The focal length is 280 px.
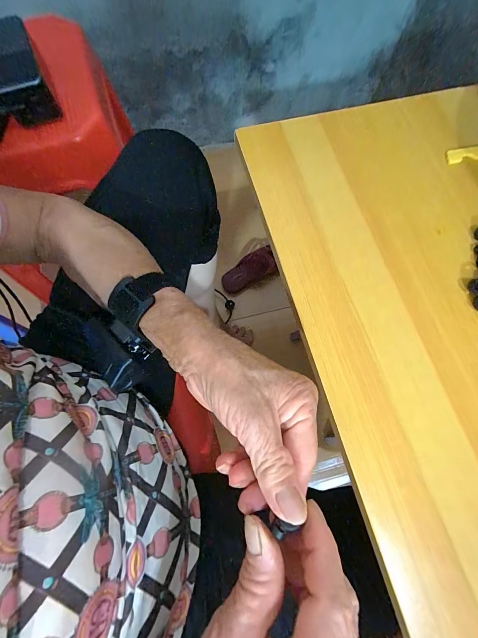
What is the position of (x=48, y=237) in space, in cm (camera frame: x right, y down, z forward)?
(-16.3, -7.0, 24.1)

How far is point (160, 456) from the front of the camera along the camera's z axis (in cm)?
25.5

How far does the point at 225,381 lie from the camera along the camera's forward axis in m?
0.176

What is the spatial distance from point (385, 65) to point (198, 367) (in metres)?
1.038

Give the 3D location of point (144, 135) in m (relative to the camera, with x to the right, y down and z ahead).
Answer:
(-0.113, -0.219, 0.333)

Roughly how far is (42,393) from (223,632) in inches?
7.12

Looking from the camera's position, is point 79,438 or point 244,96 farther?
point 244,96

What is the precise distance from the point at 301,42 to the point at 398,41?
0.844 feet

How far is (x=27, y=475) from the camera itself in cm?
16.8

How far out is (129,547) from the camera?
20.3 centimetres

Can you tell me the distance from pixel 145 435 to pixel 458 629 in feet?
0.875

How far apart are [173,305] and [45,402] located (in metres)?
0.112

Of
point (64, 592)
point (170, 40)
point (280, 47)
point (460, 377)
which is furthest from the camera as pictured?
point (280, 47)

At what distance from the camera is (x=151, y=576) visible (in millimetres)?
210

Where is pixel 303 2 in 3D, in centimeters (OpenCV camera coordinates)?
(14.4, -70.3, 60.9)

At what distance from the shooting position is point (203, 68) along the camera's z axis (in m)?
0.723

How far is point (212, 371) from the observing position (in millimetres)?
182

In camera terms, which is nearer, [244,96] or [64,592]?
[64,592]

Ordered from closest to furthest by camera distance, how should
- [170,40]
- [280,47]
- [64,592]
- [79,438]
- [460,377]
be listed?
[64,592], [79,438], [460,377], [170,40], [280,47]

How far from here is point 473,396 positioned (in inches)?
9.50

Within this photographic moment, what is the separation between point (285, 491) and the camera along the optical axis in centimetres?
16.0

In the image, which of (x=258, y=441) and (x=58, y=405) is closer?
(x=258, y=441)
